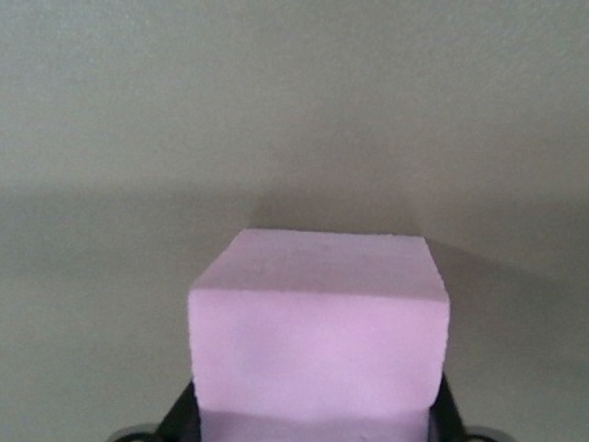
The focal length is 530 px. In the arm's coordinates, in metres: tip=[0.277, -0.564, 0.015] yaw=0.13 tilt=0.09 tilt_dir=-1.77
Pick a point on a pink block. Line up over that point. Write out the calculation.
Pink block: at (318, 330)
Going straight down, the gripper lands at: (319, 420)
Error right in the image ≈ 0.004 m
Error up in the image ≈ 0.041 m
Image right, in the arm's axes = (cos(yaw), sin(yaw)) = (cos(0.13), sin(0.13)) = (0.992, 0.130)
Image up, in the arm's axes = (-sin(yaw), cos(yaw)) = (-0.130, 0.992)
Move = error right × image right + error up × image up = 0.004 × (0.992, 0.130) + 0.041 × (-0.130, 0.992) = (-0.001, 0.041) m
Goal = tip + move = (0.277, -0.564) + (-0.001, 0.041) = (0.276, -0.523) m
Distance to move = √((-0.001)² + 0.041²) = 0.041 m
Lined up before moving (within 0.02 m)? 0.041 ≥ 0.02, so no
